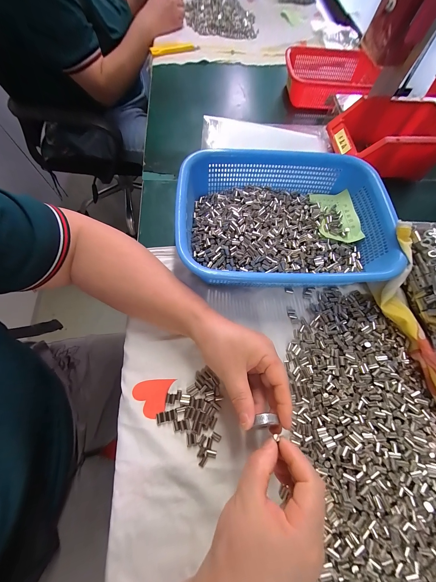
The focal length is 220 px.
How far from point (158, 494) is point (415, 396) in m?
0.302

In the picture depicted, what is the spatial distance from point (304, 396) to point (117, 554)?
242mm

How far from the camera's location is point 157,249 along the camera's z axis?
0.320m

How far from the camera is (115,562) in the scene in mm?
204

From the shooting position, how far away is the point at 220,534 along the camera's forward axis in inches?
6.49

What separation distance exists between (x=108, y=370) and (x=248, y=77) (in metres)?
0.780

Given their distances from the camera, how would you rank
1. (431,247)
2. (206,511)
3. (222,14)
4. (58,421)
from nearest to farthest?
1. (206,511)
2. (431,247)
3. (58,421)
4. (222,14)

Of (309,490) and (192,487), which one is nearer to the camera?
(309,490)

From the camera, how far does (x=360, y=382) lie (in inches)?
10.23

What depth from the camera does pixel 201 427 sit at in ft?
0.806

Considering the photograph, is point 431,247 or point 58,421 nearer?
point 431,247

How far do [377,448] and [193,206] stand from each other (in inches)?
14.96

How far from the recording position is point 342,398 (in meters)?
0.256

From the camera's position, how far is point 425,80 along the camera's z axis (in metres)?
0.492

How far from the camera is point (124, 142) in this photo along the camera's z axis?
2.288 ft

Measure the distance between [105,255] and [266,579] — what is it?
30.0 centimetres

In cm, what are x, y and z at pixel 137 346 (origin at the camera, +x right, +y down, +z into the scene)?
(-10.2, 7.0, 27.5)

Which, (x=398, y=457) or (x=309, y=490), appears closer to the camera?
(x=309, y=490)

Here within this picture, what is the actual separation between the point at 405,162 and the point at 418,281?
0.243 metres

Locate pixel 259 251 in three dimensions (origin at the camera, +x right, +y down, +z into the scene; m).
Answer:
(0.055, -0.053, 0.291)

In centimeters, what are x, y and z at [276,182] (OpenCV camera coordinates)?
(9.6, -17.8, 35.6)

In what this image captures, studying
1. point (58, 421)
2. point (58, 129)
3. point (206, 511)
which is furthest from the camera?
point (58, 129)

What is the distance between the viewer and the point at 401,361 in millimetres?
265
